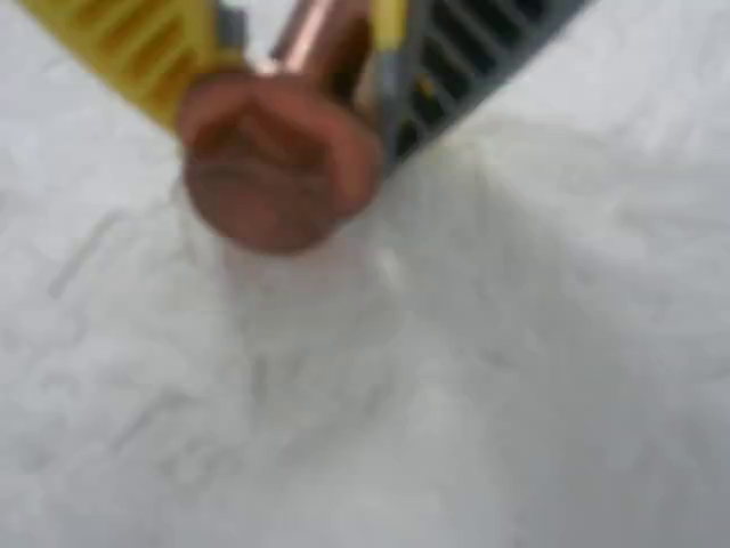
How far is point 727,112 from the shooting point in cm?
10.4

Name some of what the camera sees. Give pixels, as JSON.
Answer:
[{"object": "copper-coloured hex-head bolt", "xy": [280, 171]}]
